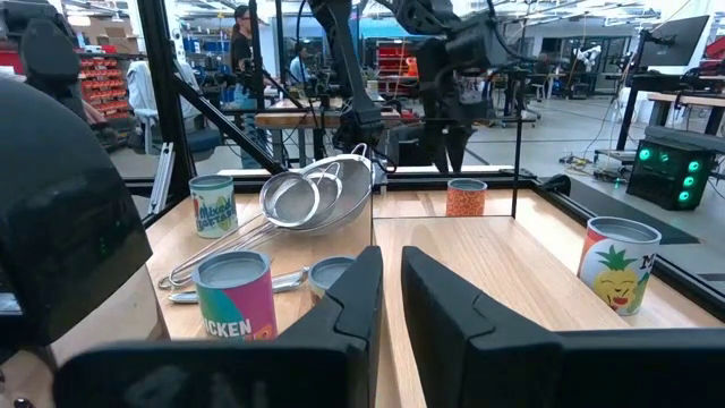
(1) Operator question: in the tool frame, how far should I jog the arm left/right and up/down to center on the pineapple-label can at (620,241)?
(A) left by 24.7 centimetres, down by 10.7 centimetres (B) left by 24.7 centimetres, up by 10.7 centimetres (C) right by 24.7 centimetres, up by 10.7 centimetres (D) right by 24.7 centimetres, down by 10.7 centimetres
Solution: D
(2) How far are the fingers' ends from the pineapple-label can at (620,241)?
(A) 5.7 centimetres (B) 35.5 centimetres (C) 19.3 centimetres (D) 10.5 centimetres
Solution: B
